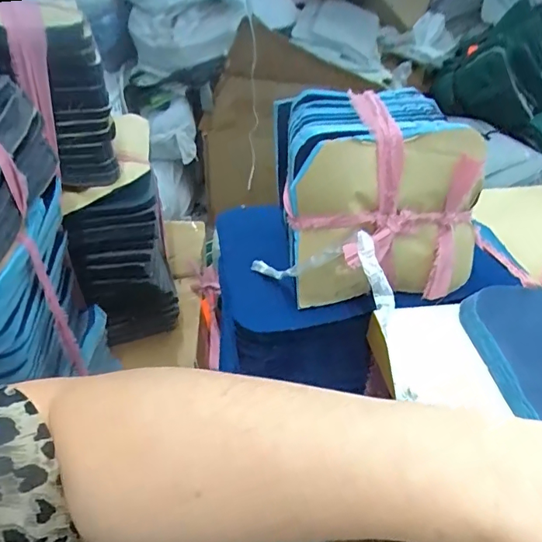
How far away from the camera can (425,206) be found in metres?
0.435

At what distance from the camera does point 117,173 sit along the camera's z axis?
0.622 m

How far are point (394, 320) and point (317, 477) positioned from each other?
30.7 centimetres

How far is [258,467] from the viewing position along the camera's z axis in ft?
0.601

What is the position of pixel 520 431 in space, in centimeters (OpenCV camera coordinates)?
(8.5, 5.4, 16.2)

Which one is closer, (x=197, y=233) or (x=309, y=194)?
(x=309, y=194)

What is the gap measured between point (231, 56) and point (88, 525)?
114.7 cm

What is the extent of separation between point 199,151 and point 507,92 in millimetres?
1132

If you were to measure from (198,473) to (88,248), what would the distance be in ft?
1.559

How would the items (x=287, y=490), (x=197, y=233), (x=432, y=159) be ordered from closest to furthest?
(x=287, y=490)
(x=432, y=159)
(x=197, y=233)

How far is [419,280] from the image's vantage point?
0.500 m

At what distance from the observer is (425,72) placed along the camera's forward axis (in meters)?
1.846

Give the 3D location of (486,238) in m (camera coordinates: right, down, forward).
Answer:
(0.260, -0.039, 0.576)

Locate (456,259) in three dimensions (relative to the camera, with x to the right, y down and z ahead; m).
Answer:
(0.179, -0.011, 0.461)

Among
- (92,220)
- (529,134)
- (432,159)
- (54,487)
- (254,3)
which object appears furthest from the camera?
(529,134)

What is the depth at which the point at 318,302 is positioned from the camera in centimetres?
46.9

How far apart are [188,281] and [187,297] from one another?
0.040m

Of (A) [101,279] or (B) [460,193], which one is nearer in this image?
(B) [460,193]

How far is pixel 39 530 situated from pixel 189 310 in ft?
2.114

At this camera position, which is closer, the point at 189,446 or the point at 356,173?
the point at 189,446

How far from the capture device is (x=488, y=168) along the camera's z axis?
5.341 ft

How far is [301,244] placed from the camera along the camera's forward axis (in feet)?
1.421

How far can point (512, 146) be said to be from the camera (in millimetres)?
1585
